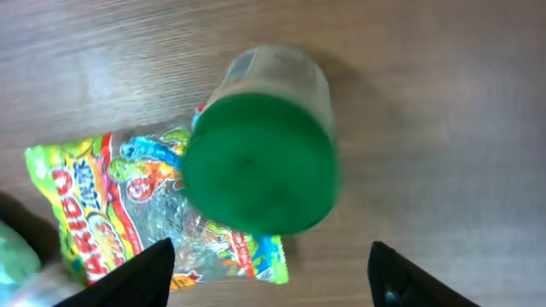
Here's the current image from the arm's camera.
Operator: What is the distance between the camera and the spot at (139, 27) in cm?
Robot: 18.8 cm.
Operator: camera to the spot at (90, 227) distance pls
Give it in cm.
Robot: 19.7 cm.
Operator: how far away is the spot at (455, 264) from the camera in this shot
Give it in cm.
Robot: 20.8 cm.
